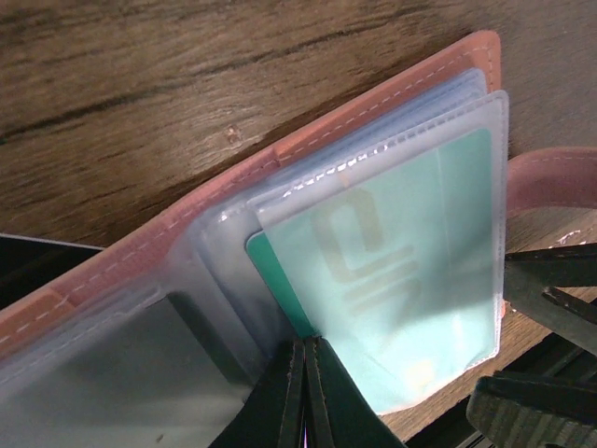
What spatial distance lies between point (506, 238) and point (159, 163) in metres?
0.12

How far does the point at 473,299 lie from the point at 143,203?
0.291 feet

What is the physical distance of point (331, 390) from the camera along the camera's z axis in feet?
0.21

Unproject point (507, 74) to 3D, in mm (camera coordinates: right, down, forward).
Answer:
(52, -39, 92)

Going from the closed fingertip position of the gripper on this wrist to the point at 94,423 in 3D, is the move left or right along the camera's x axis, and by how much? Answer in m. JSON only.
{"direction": "left", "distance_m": 0.035}

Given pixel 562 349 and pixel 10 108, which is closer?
pixel 10 108

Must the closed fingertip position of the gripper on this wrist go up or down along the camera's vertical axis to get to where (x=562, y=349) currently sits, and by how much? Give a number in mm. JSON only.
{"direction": "down", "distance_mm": 41}

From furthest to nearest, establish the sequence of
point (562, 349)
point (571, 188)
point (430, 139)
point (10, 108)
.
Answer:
1. point (562, 349)
2. point (571, 188)
3. point (430, 139)
4. point (10, 108)

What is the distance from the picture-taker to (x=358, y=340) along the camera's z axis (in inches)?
3.74

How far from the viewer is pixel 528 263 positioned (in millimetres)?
112

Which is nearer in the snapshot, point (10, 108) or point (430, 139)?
point (10, 108)

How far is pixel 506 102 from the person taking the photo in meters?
0.07

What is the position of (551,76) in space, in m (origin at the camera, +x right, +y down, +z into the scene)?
(0.069, -0.042, 0.100)

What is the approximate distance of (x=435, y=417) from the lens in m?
0.17

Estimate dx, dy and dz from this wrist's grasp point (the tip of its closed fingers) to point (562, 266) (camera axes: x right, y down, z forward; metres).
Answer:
(0.076, -0.023, 0.012)

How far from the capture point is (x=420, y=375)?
11.5 cm

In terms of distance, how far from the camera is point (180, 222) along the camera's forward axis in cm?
6.3

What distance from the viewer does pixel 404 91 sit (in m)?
0.08

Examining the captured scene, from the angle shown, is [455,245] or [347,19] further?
[455,245]

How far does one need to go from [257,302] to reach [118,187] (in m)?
0.04

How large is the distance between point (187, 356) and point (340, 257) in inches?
1.40

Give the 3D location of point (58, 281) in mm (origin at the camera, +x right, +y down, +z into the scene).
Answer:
(-38, 8, 56)

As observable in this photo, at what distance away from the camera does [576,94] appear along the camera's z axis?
0.11 meters

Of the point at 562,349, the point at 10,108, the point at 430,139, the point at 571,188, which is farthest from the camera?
the point at 562,349

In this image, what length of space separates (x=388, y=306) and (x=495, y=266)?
3.2 centimetres

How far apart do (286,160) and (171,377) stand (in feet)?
0.15

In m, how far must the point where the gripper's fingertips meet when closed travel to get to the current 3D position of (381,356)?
0.02
